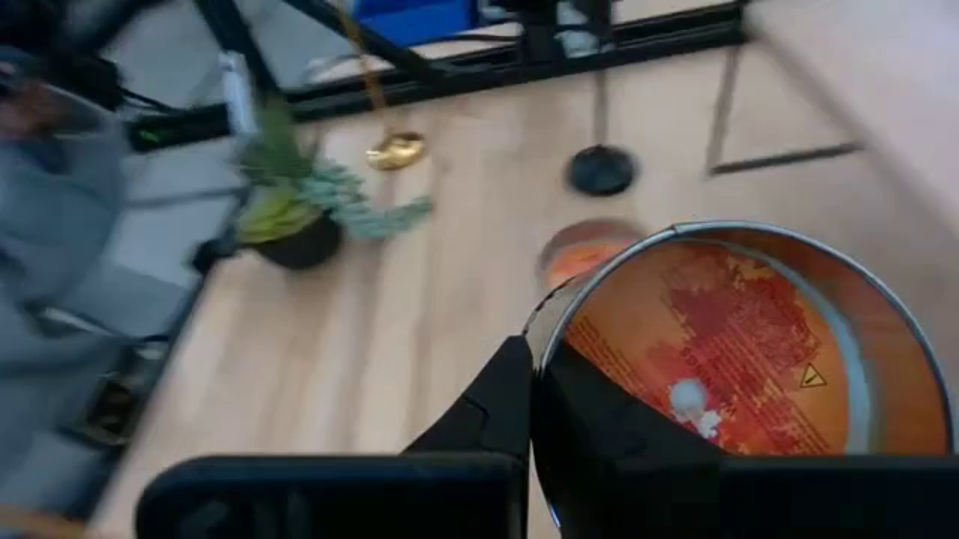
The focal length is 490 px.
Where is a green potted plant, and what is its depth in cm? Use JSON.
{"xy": [307, 196], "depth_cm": 42.7}
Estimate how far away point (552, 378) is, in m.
0.085
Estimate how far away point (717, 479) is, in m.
0.037
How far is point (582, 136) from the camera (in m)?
0.538
